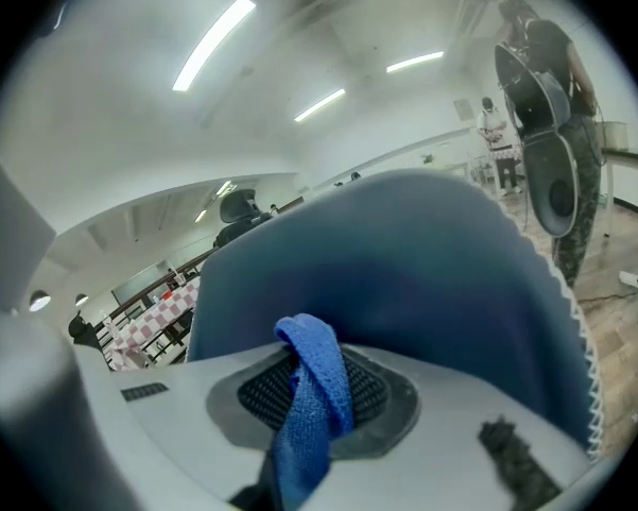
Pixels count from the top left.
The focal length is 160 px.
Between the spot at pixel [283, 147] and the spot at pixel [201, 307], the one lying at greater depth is the spot at pixel [283, 147].
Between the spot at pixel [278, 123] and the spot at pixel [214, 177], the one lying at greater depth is the spot at pixel [278, 123].
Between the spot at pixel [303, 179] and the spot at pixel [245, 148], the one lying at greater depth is the spot at pixel [303, 179].
